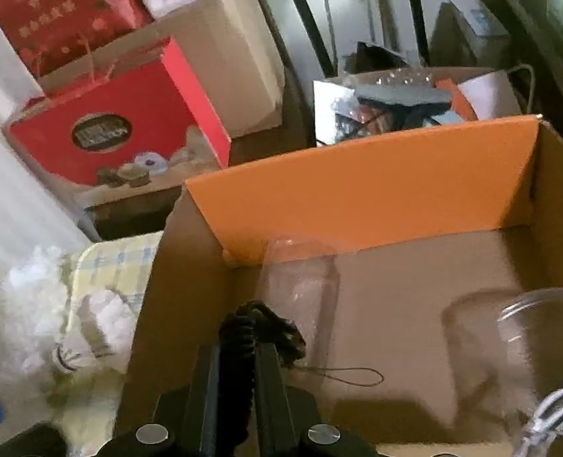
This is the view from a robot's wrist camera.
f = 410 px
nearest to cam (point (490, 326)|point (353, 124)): point (490, 326)
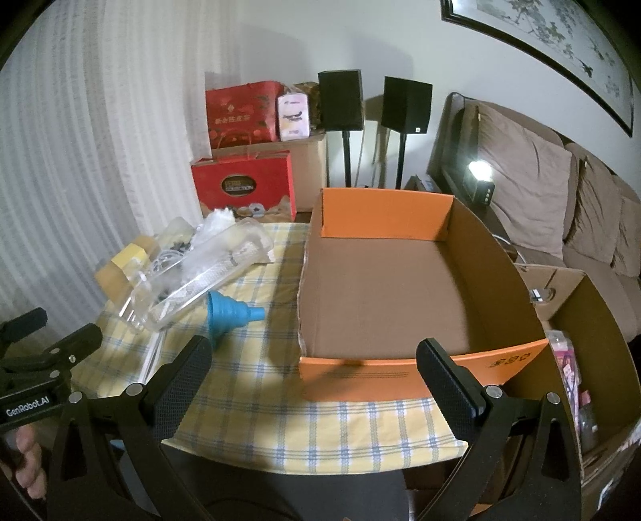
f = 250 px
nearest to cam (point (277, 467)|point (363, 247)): point (277, 467)
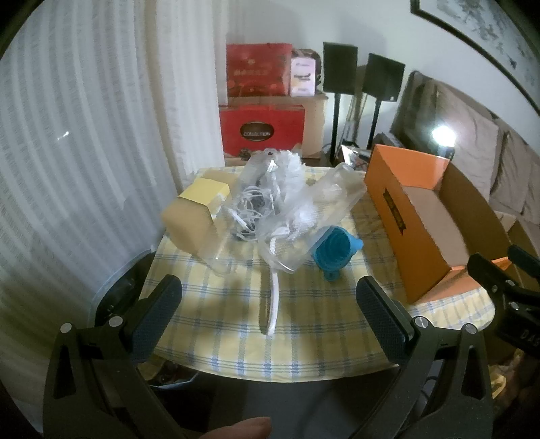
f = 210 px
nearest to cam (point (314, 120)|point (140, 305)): point (140, 305)
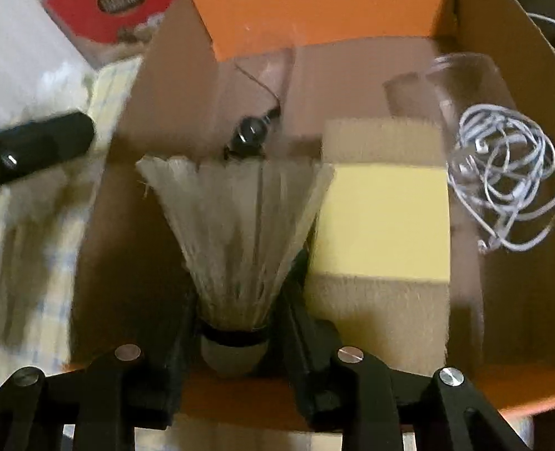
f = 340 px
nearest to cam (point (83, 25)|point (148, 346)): point (148, 346)
